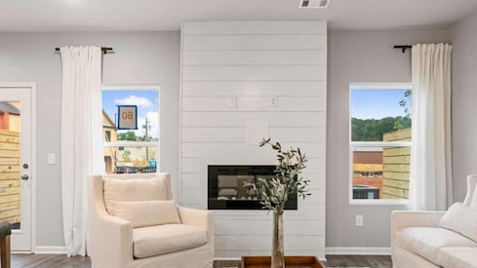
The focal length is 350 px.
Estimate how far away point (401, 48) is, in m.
4.145
